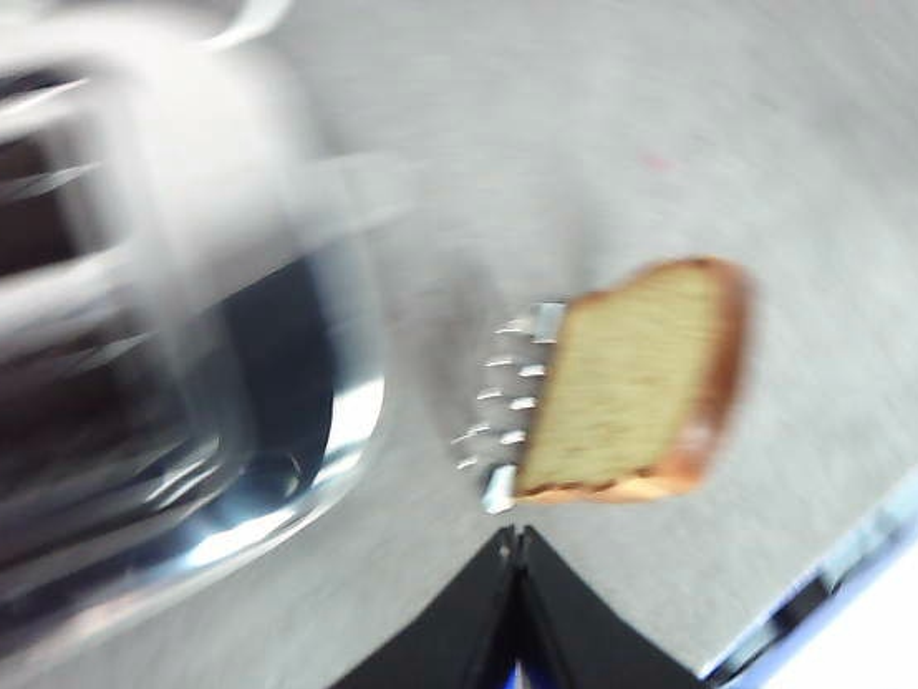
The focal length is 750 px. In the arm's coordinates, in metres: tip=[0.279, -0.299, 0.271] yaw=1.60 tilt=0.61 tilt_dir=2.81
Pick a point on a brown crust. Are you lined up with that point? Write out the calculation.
Brown crust: pixel (678, 471)
Spot straight below the gripper: (394, 558)
Error right in the image ≈ 0.095 m
Error up in the image ≈ 0.031 m
Image right, in the arm's axes = (cos(yaw), sin(yaw)) = (cos(1.60), sin(1.60)) = (-0.029, 1.000)
Image up, in the arm's axes = (-sin(yaw), cos(yaw)) = (-1.000, -0.029)
Move = error right * image right + error up * image up = 0.095 * (-0.029, 1.000) + 0.031 * (-1.000, -0.029) = (-0.034, 0.094) m
Target = tip + move = (0.279, -0.299) + (-0.034, 0.094) = (0.245, -0.205) m
Distance to move = sqrt((-0.034)^2 + 0.094^2) = 0.100 m
Lined up (within 0.02 m)? 0.100 >= 0.02, so no
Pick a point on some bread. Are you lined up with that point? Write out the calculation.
Bread: pixel (675, 385)
Spot straight below the gripper: (394, 558)
Error right in the image ≈ 0.097 m
Error up in the image ≈ 0.065 m
Image right, in the arm's axes = (cos(yaw), sin(yaw)) = (cos(1.60), sin(1.60)) = (-0.029, 1.000)
Image up, in the arm's axes = (-sin(yaw), cos(yaw)) = (-1.000, -0.029)
Move = error right * image right + error up * image up = 0.097 * (-0.029, 1.000) + 0.065 * (-1.000, -0.029) = (-0.068, 0.095) m
Target = tip + move = (0.279, -0.299) + (-0.068, 0.095) = (0.211, -0.204) m
Distance to move = sqrt((-0.068)^2 + 0.095^2) = 0.117 m
Lined up (within 0.02 m)? 0.117 >= 0.02, so no
